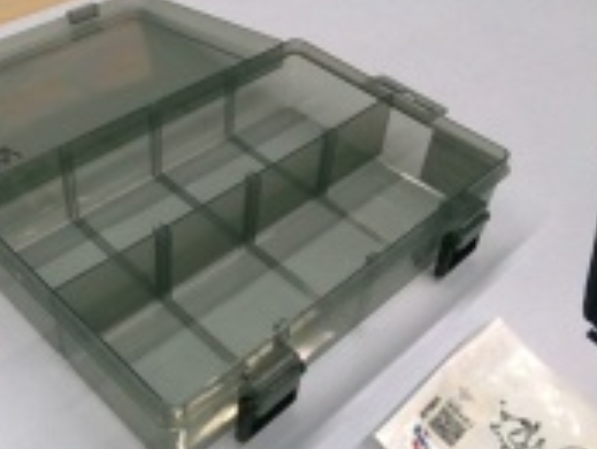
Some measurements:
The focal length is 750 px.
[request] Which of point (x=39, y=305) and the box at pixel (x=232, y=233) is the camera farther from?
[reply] The box at pixel (x=232, y=233)
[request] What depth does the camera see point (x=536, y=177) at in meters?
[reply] 0.395 m
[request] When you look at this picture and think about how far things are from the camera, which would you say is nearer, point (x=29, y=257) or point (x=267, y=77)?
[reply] Point (x=29, y=257)
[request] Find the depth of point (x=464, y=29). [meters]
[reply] 0.508 m
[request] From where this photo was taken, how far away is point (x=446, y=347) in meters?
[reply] 0.308 m
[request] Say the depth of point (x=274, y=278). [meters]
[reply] 0.321 m
